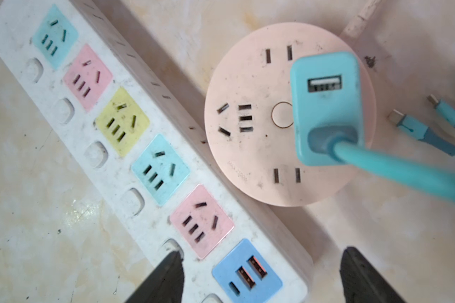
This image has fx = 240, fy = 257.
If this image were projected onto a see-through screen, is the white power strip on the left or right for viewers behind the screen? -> right
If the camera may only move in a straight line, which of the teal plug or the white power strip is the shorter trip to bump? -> the teal plug
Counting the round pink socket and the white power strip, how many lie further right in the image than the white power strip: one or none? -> one
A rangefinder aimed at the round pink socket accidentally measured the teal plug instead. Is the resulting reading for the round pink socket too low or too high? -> too low
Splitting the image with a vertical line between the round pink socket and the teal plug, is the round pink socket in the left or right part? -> left
